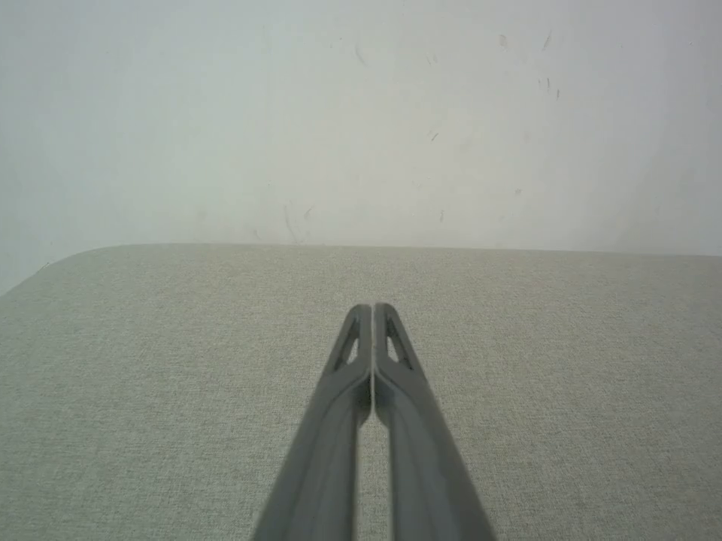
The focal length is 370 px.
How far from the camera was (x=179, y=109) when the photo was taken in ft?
1.75

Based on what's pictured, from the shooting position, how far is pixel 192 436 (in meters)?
0.24

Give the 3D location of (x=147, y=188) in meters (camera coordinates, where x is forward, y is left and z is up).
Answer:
(0.601, 0.338, 0.129)

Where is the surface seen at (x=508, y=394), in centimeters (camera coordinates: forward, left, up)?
(25.5, -10.2, -8.6)

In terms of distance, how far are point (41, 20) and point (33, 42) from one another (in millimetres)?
32

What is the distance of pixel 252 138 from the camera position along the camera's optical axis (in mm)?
556

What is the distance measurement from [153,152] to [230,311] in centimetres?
36.1

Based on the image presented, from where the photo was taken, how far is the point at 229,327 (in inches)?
12.95

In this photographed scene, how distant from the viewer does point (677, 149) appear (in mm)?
553

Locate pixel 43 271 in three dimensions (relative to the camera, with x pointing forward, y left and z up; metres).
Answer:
(0.470, 0.390, -0.001)

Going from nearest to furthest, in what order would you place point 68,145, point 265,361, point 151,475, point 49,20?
point 151,475 → point 265,361 → point 49,20 → point 68,145

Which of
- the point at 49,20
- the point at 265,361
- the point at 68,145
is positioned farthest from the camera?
the point at 68,145

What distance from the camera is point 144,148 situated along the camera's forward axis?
1.855 feet

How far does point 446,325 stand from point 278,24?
438 mm

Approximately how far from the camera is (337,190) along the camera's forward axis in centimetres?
60.0

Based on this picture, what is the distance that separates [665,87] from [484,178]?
0.963ft

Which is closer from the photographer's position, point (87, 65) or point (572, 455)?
point (572, 455)

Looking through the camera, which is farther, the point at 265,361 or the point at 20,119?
the point at 20,119

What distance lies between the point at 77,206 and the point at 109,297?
1.093 ft

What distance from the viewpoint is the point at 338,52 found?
0.49m

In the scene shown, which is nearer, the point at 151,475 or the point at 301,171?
the point at 151,475

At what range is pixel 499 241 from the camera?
0.65 m

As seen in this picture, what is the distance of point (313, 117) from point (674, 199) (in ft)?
2.06
